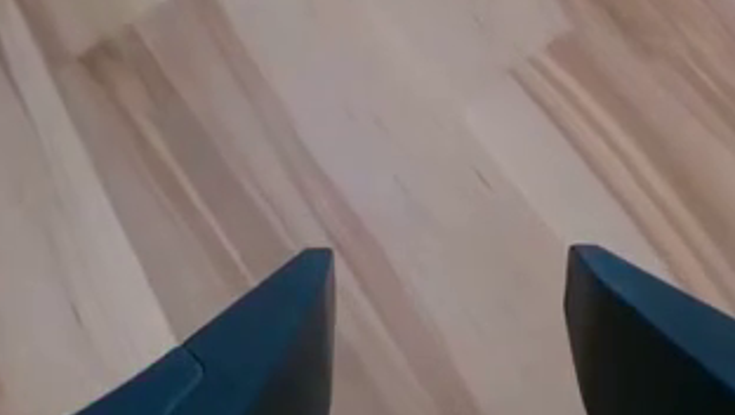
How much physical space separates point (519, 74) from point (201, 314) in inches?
3.89

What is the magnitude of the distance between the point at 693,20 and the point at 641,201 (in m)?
0.051

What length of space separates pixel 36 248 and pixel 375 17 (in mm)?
110

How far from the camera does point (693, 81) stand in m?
0.181

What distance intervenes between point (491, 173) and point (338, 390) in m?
0.062

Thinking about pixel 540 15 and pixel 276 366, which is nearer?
pixel 276 366

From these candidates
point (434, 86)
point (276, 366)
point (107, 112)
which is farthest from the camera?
point (107, 112)

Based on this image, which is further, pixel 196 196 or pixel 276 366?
pixel 196 196

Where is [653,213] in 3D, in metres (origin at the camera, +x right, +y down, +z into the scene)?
(0.065, 0.001, 0.172)

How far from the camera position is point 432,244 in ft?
0.596

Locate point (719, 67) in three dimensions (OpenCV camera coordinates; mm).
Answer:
(85, -34, 180)

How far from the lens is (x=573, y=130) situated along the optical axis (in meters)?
0.183

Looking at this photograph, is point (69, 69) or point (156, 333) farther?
point (69, 69)

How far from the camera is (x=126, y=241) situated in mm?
201

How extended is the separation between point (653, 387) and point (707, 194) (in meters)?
0.105

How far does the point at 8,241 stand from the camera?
0.210 meters

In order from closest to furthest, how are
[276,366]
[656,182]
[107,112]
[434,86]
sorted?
[276,366]
[656,182]
[434,86]
[107,112]

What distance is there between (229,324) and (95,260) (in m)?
0.132

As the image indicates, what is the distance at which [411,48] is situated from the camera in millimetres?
202

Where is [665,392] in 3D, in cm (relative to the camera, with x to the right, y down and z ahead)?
(3.0, 1.8, 7.7)

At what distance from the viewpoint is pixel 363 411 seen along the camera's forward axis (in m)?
0.172

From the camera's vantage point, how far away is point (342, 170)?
194mm

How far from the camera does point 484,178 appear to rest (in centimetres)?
18.5
